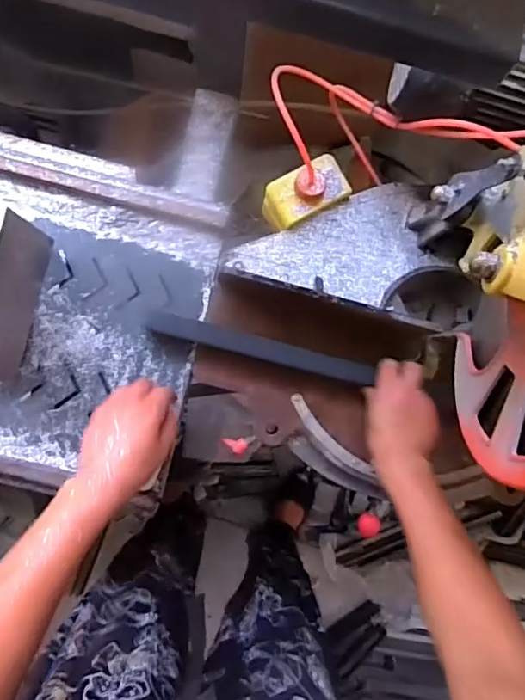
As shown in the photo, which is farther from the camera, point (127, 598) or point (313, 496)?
point (313, 496)

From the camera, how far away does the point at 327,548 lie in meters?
1.40

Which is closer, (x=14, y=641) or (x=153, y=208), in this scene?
(x=14, y=641)

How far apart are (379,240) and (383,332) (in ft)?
0.41

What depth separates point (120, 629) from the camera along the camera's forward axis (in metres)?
0.66

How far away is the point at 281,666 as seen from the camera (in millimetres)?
674

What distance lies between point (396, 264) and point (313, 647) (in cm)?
52.2

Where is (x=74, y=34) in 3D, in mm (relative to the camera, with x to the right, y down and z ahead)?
(-451, -756, 1309)

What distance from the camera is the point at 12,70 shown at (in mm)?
1298

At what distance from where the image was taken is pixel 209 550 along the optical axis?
51.63 inches

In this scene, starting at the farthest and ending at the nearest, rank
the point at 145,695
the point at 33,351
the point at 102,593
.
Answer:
the point at 102,593
the point at 33,351
the point at 145,695

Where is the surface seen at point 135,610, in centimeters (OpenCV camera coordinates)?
(-16.6, 34.1, 71.5)

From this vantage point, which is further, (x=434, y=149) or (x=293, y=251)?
(x=434, y=149)

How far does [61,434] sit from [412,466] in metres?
0.43

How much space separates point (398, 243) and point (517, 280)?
0.32 meters

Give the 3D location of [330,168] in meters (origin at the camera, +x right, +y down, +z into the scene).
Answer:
(0.087, -0.234, 0.701)

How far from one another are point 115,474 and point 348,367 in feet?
1.02

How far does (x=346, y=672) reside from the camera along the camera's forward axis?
4.553ft

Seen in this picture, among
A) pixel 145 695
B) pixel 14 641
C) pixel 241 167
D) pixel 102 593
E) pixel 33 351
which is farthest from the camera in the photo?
pixel 241 167

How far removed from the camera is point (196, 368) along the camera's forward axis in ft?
2.31

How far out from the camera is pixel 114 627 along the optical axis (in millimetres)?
673

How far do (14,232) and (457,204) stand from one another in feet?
1.49

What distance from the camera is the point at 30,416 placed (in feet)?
2.27
